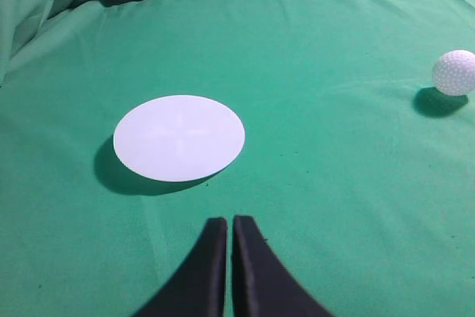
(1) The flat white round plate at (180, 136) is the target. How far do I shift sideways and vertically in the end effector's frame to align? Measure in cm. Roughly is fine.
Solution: 4 left and 5 down
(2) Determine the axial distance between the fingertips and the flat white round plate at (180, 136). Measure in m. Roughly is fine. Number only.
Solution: 0.23
